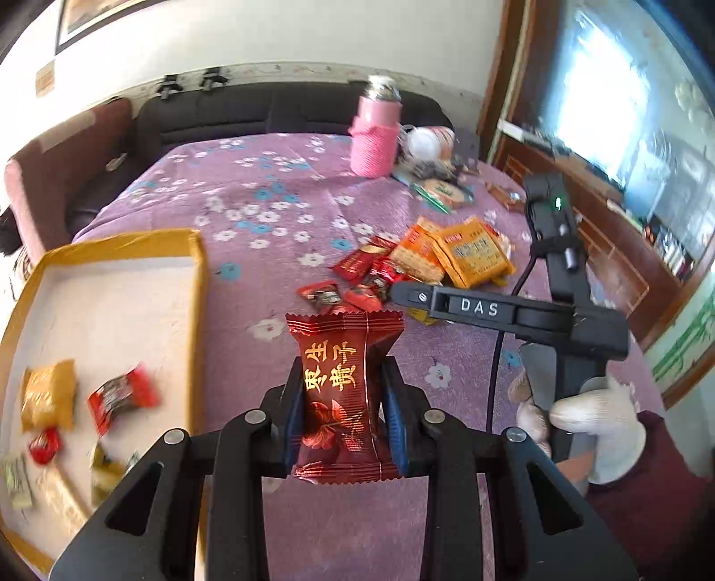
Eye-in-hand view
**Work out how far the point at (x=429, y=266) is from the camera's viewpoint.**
Its depth is about 0.275 m.

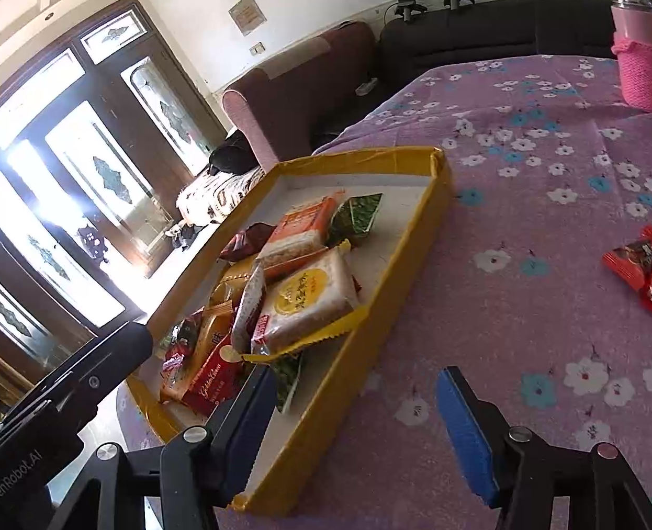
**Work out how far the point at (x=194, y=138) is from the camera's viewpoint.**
Its depth is about 2.956 m.

